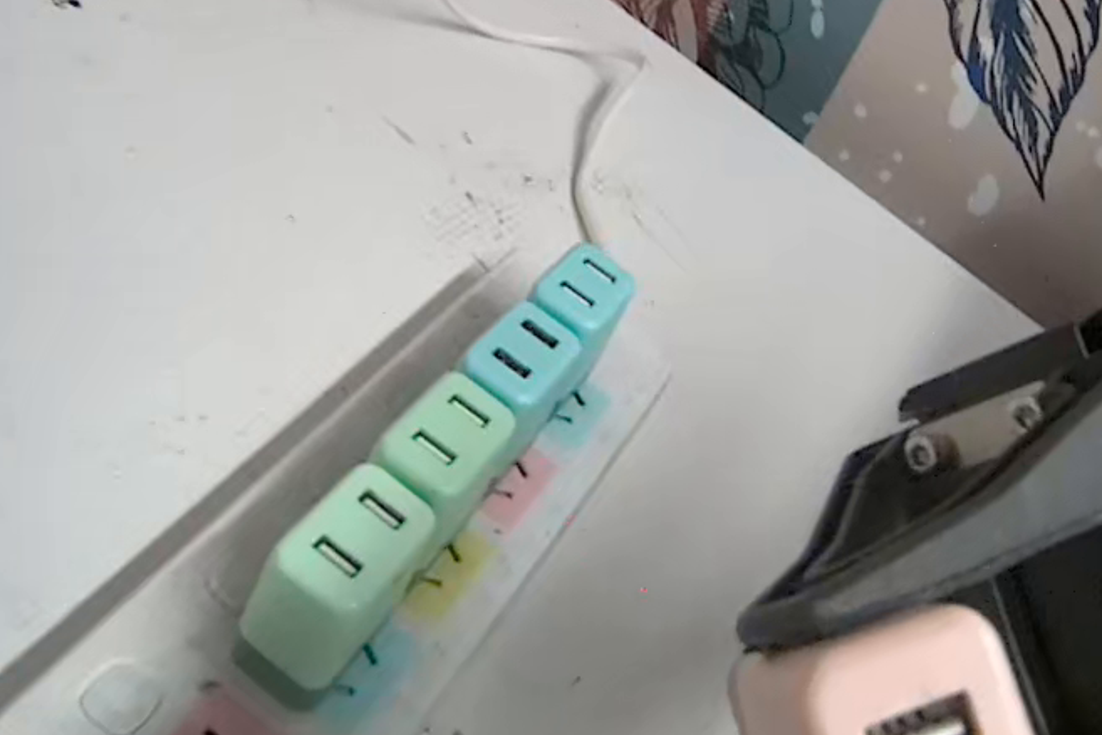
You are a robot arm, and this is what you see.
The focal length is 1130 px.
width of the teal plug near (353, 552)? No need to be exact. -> ~3 cm
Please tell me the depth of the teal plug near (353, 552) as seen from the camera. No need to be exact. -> ~27 cm
